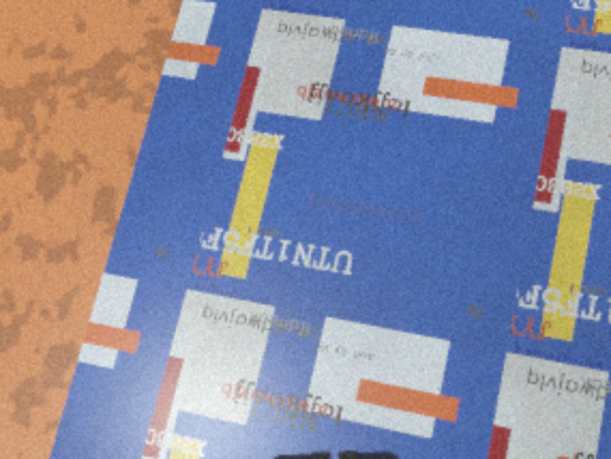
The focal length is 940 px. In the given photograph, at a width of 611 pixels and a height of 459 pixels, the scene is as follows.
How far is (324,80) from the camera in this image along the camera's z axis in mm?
205

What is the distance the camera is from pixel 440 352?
0.183 m

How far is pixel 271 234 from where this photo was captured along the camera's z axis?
0.196 metres

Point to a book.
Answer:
[487, 241]

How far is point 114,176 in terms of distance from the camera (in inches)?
8.96

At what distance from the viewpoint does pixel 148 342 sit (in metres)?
0.193

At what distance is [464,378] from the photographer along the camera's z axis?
7.12 inches

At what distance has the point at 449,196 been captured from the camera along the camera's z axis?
0.632 ft

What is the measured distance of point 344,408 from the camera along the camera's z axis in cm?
18.3
